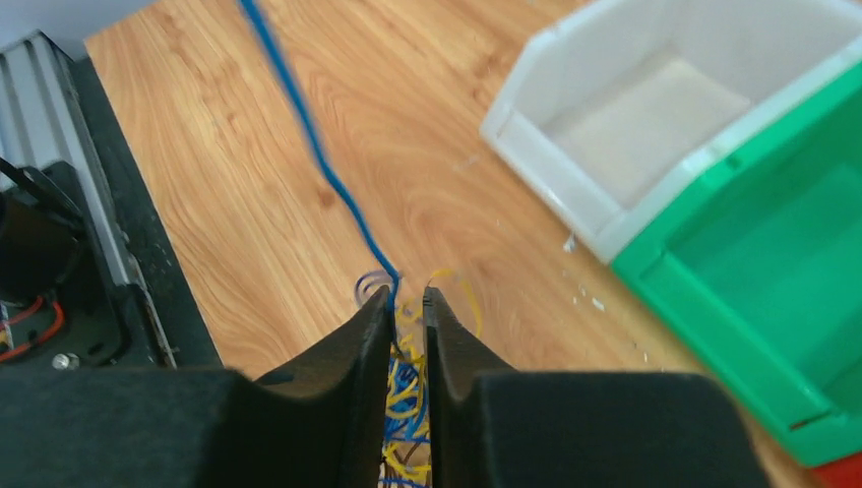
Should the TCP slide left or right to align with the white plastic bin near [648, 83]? Right, judging by the image.
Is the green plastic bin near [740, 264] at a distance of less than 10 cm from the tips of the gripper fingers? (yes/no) no
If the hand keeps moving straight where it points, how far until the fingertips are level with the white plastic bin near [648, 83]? The white plastic bin near [648, 83] is 21.5 cm ahead.
